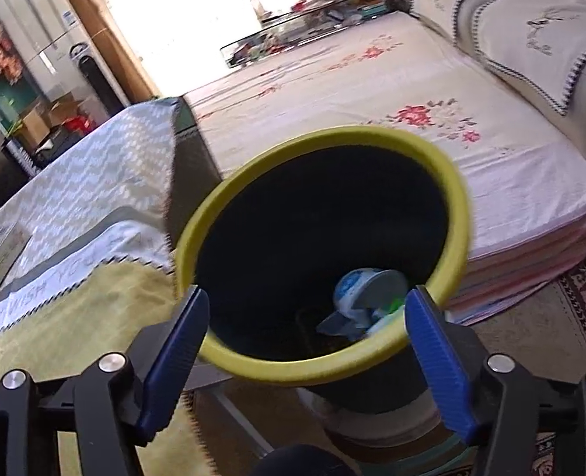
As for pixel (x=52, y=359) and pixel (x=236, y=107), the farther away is pixel (x=236, y=107).
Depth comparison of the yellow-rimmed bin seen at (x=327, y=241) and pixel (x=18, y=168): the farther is pixel (x=18, y=168).
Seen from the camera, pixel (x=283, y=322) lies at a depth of 40.9 cm.
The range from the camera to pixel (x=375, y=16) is 201.0 cm.
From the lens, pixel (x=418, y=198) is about 29.0 cm away.
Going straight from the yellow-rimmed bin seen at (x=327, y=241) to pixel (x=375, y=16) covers 224.0 cm.
